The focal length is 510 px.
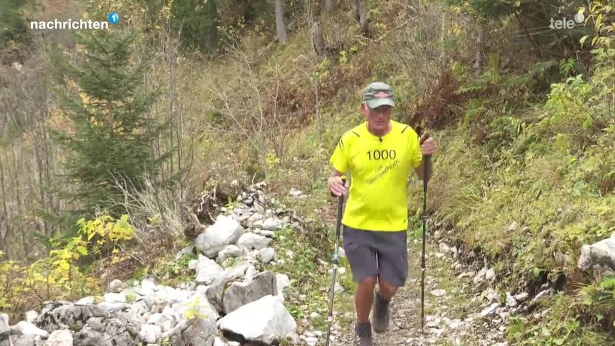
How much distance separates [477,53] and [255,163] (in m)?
5.14

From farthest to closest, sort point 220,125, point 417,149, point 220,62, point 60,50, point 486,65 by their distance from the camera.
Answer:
1. point 220,62
2. point 60,50
3. point 220,125
4. point 486,65
5. point 417,149

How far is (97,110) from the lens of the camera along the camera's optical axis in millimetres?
11117

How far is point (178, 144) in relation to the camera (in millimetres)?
10109

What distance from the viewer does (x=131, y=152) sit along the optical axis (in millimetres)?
10766

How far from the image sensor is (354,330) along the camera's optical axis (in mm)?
4723

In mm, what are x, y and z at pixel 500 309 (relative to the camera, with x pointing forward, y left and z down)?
(4852, -1837, 1300)

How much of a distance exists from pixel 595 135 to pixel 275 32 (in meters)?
20.6

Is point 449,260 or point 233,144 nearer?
point 449,260

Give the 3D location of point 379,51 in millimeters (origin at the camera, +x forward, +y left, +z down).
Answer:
(15539, -2206, -3688)

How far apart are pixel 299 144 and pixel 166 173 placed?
485 cm

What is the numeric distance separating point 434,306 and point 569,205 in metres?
1.69

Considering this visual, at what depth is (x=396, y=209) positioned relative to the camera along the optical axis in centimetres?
408

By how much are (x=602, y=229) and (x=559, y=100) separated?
8.36 feet

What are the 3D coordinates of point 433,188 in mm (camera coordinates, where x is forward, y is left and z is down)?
(7949, -1971, 248)

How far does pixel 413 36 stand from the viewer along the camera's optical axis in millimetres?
10898

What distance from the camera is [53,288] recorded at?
5.58m

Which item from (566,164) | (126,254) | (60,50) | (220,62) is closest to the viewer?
(566,164)

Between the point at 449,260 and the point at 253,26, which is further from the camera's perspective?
the point at 253,26

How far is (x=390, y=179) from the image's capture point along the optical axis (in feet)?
13.2

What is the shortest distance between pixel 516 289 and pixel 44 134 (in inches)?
623

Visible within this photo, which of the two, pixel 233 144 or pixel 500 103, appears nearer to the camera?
pixel 500 103

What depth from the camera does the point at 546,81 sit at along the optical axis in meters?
7.79
